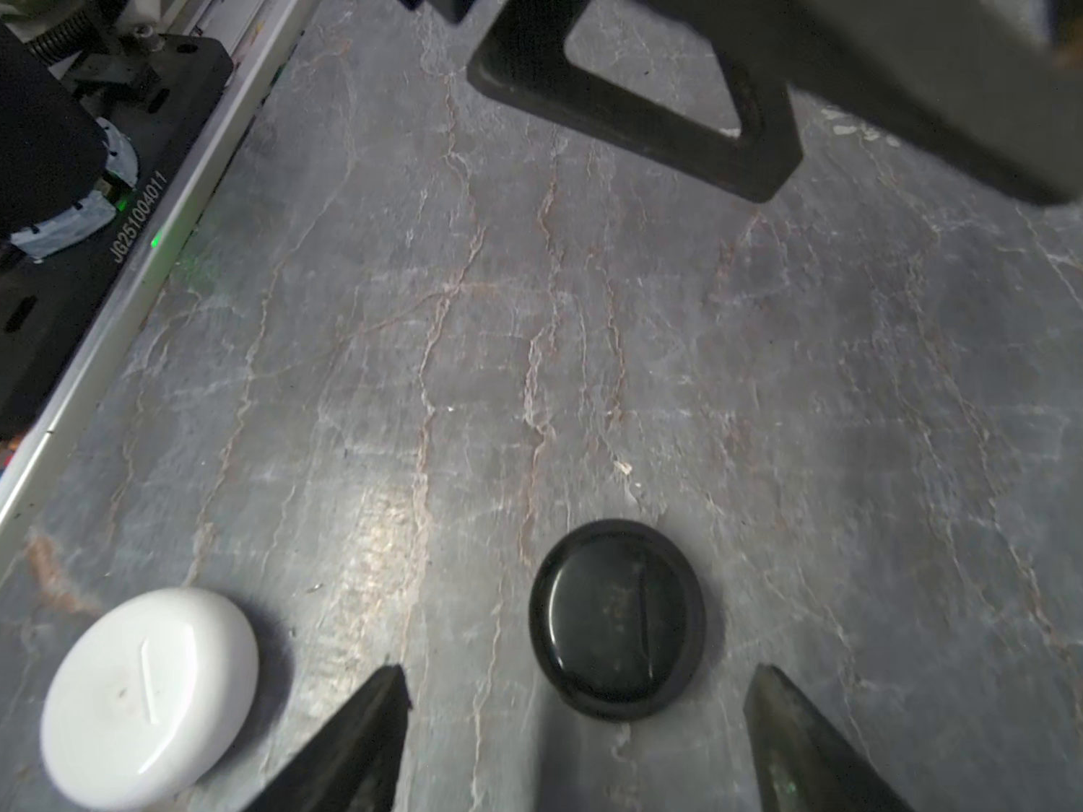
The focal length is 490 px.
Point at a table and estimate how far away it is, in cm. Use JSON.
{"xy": [925, 450], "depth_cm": 16.5}
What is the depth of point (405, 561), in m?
0.154
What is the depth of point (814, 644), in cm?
14.3
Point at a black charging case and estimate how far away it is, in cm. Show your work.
Pixel: (616, 619)
Edges: (529, 623), (705, 616)
Span in the image = √((705 - 529)² + (623 - 616)²) = 176 px
Real span ≈ 4.8 cm
Distance = focal length · real span / span in the image = 490 · 4.8 / 176 = 13.4 cm
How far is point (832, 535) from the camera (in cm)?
15.5
